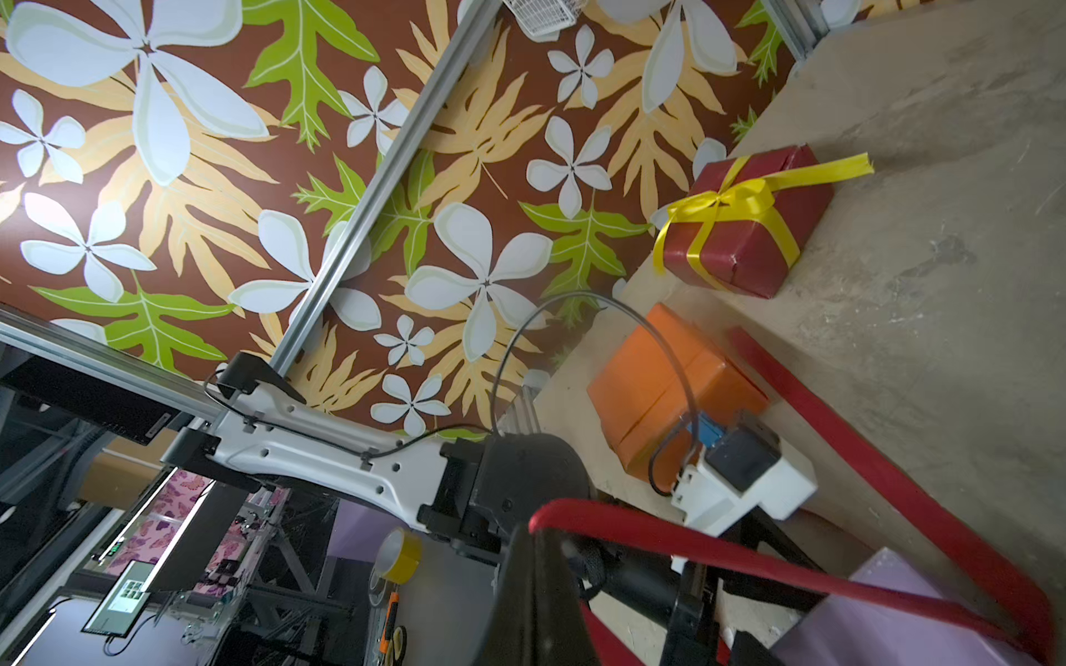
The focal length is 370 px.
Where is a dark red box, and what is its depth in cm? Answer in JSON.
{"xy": [749, 253], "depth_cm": 37.9}
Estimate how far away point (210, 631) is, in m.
2.302
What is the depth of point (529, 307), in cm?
70.6
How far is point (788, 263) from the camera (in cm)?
40.0
